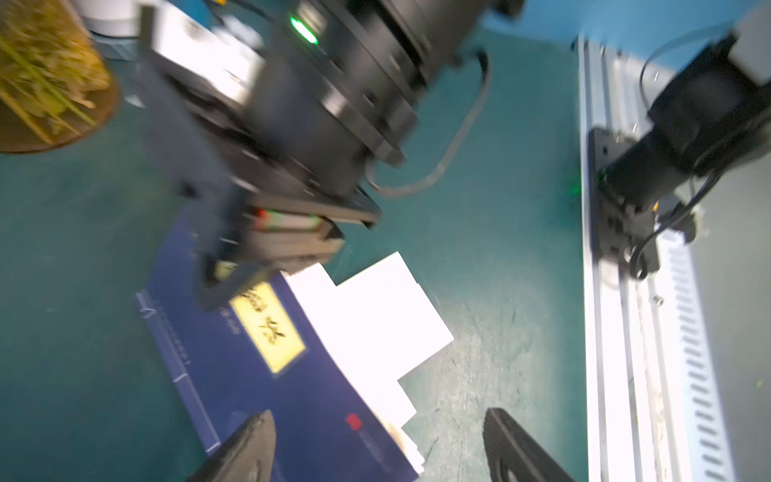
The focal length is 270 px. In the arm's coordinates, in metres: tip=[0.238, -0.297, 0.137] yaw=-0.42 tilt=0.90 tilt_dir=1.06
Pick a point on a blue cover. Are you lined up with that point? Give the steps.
Blue cover: at (226, 384)
Where the gripper would land if lowered straight down: (366, 390)
Offset right in the picture ≈ -0.088 m
Offset up in the picture ≈ 0.006 m
Picture right, in the arm's axes = (cos(yaw), sin(yaw)) = (cos(-0.42), sin(-0.42)) = (0.913, -0.408)
Picture up, in the arm's axes = (-sin(yaw), cos(yaw)) = (0.408, 0.913)
Move = offset right × picture right + offset up × picture up = -0.088 × (0.913, -0.408) + 0.006 × (0.408, 0.913) = (-0.078, 0.041) m
Goal = tip + move = (0.238, -0.297) + (-0.078, 0.041) = (0.160, -0.256) m
Distance to move = √((-0.078)² + 0.041²) = 0.088 m
Lined up (within 0.02 m)? 0.088 ≥ 0.02, so no
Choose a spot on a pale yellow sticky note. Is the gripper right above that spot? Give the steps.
Pale yellow sticky note: at (258, 308)
Where the gripper would land if lowered straight down: (366, 390)
Offset right in the picture ≈ -0.065 m
Offset up in the picture ≈ 0.042 m
Picture right, in the arm's axes = (cos(yaw), sin(yaw)) = (cos(-0.42), sin(-0.42)) = (0.913, -0.408)
Picture up, in the arm's axes = (-sin(yaw), cos(yaw)) = (0.408, 0.913)
Move = offset right × picture right + offset up × picture up = -0.065 × (0.913, -0.408) + 0.042 × (0.408, 0.913) = (-0.042, 0.065) m
Goal = tip + move = (0.238, -0.297) + (-0.042, 0.065) = (0.196, -0.232) m
Distance to move = √((-0.042)² + 0.065²) = 0.077 m
Lined up (within 0.02 m)? 0.077 ≥ 0.02, so no
